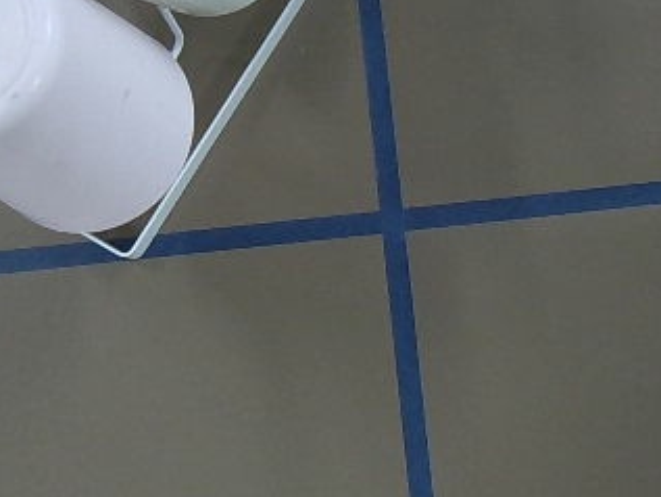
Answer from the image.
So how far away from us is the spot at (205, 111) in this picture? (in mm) 430 mm.
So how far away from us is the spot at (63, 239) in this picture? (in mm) 431 mm.
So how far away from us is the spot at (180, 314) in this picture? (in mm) 425 mm.
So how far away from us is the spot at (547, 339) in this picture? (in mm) 411 mm.
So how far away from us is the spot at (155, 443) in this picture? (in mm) 421 mm.
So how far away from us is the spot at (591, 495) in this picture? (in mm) 403 mm.
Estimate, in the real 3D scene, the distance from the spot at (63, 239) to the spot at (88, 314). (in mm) 34 mm.
